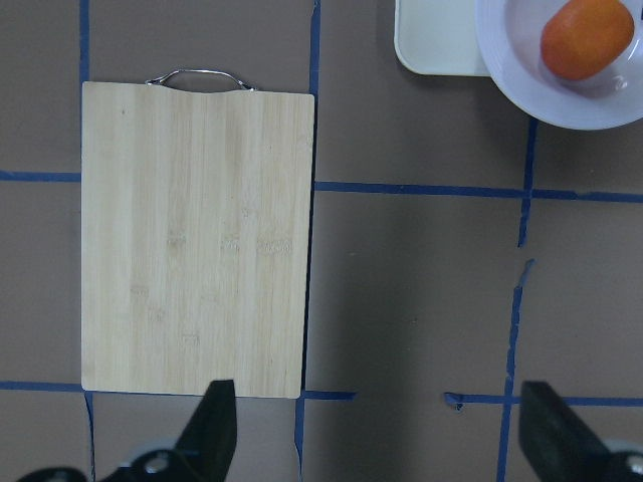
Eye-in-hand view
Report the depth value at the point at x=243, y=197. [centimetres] Roughly 49.9 centimetres
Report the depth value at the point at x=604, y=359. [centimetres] Roughly 53.3 centimetres
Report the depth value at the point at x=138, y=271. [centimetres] Roughly 50.6 centimetres
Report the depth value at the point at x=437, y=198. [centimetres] Roughly 50.9 centimetres
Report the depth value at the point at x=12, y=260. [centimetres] Roughly 50.9 centimetres
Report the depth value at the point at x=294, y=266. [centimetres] Roughly 50.8 centimetres
